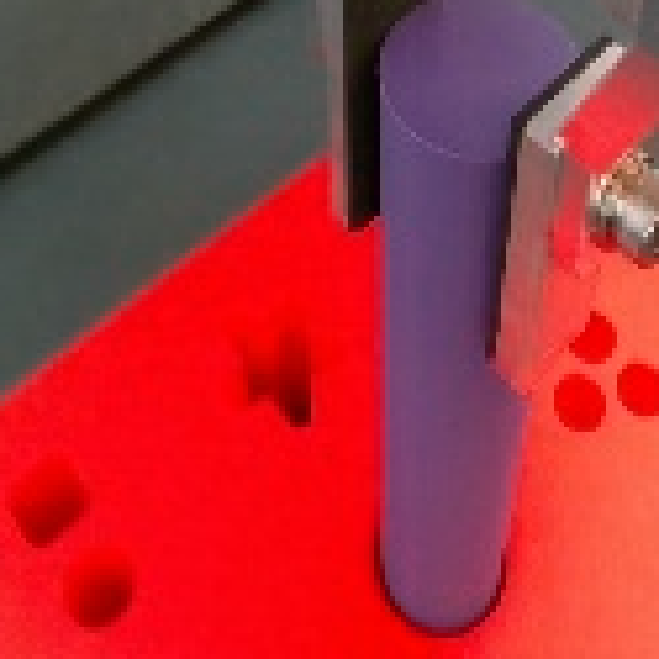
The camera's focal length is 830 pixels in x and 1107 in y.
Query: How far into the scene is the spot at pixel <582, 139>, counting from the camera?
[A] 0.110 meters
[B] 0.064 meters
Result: A
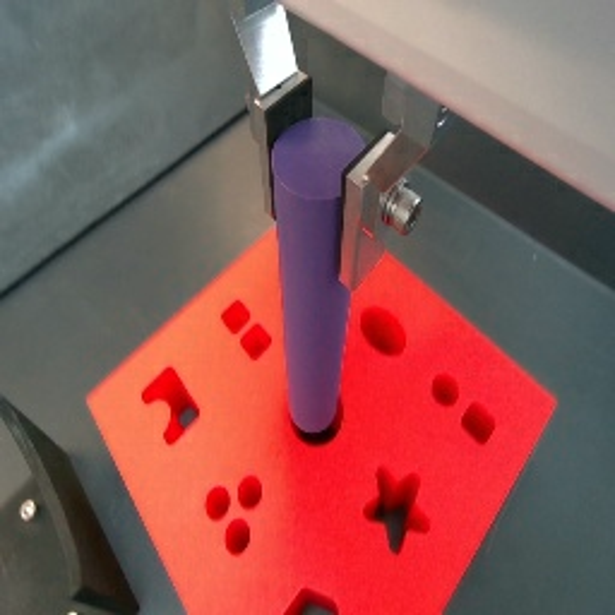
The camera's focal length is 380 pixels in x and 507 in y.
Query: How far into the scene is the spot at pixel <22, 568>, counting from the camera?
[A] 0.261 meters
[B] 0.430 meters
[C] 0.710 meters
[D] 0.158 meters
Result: A
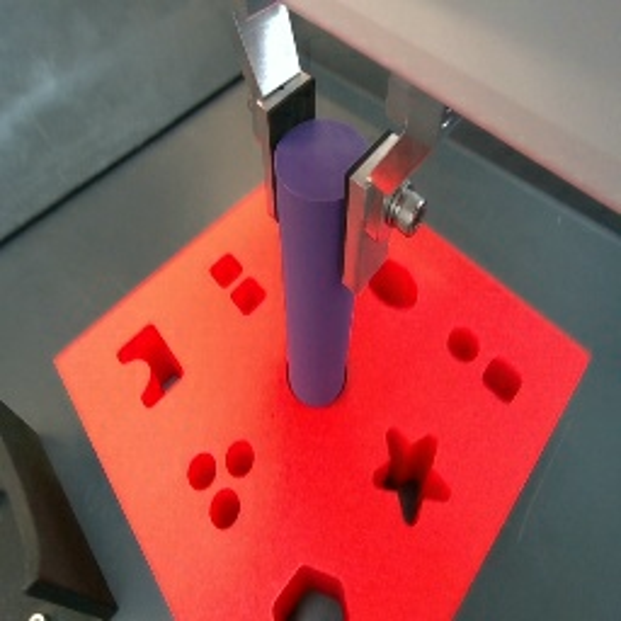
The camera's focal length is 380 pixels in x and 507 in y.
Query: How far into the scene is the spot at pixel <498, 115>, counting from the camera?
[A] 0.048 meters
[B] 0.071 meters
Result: B
